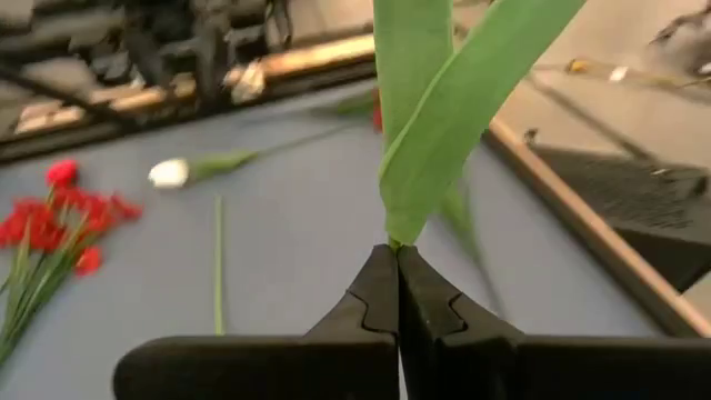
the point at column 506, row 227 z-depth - 413 millimeters.
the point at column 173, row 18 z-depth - 361 millimeters.
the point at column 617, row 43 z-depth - 2313 millimeters.
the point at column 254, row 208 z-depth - 463 millimeters.
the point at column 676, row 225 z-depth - 709 millimeters.
